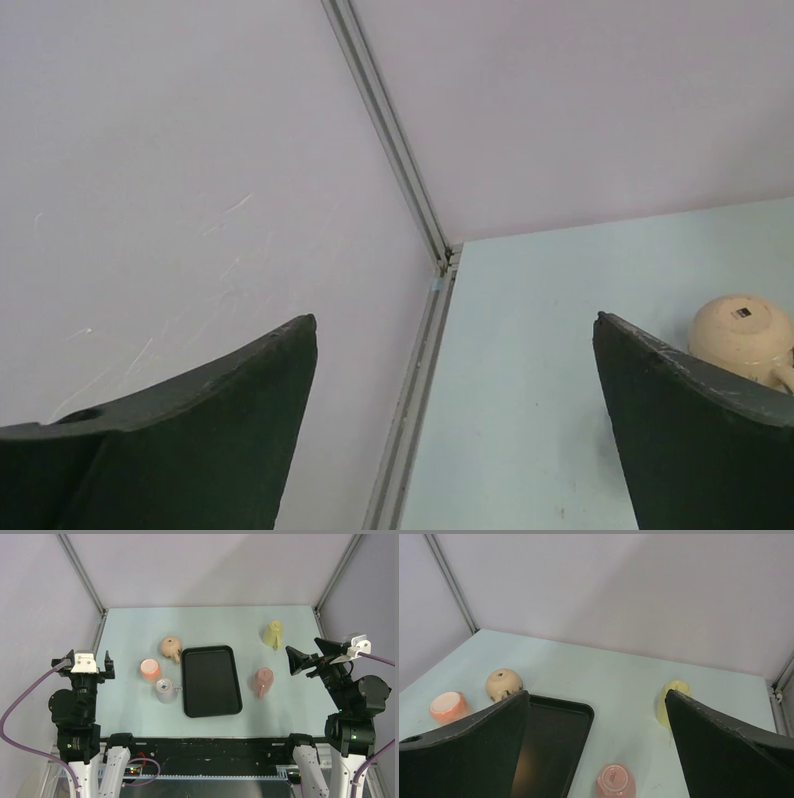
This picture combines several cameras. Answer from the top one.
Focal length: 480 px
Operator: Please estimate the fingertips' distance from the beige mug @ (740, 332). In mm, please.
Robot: 420 millimeters
